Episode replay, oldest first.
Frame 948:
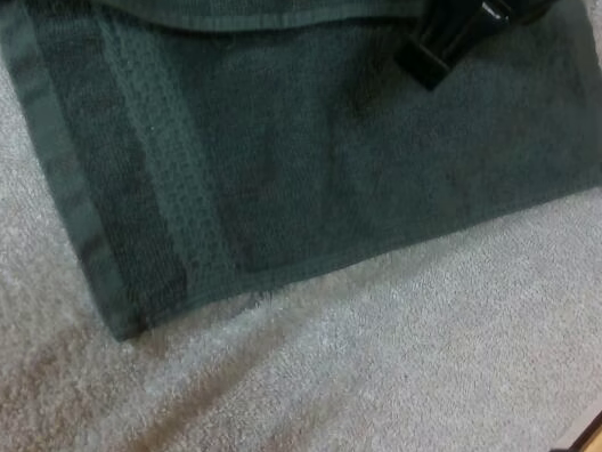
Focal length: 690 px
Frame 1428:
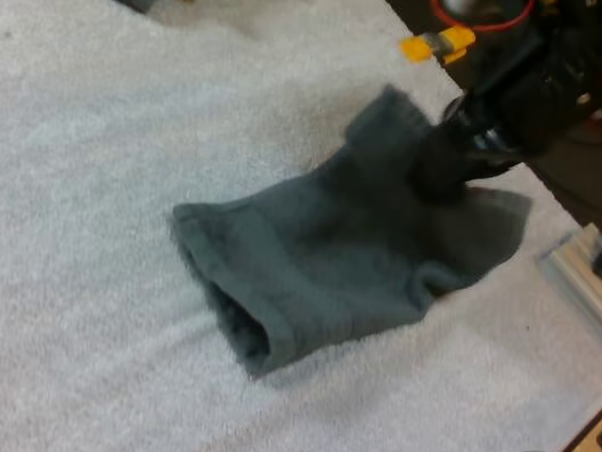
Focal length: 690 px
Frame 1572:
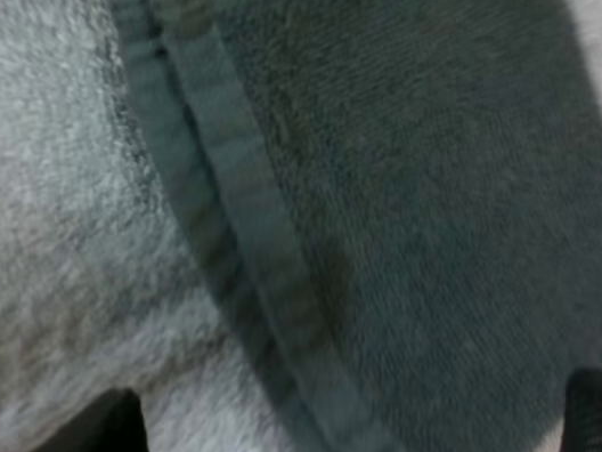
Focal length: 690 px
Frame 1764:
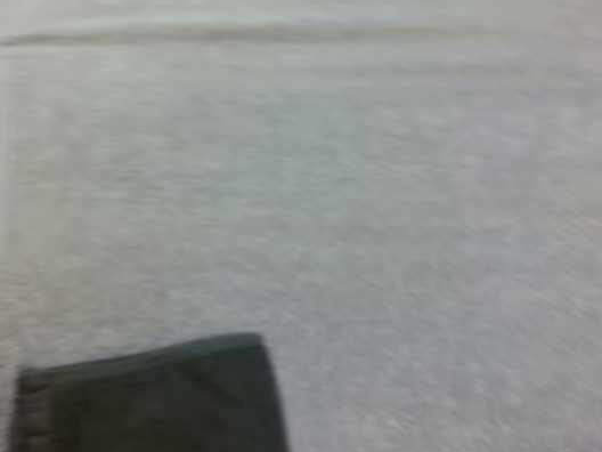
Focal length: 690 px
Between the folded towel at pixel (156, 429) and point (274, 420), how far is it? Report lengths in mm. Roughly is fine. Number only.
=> 62
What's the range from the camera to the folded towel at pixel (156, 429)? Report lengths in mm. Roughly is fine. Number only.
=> 364
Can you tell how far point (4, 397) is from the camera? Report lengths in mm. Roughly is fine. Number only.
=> 376
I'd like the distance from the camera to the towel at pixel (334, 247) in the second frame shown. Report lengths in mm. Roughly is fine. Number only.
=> 503
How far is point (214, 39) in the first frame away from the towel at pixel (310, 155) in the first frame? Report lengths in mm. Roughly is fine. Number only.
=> 71
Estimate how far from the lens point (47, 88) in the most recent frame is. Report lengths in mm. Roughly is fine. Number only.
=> 449
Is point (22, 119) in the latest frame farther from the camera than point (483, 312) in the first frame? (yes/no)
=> Yes
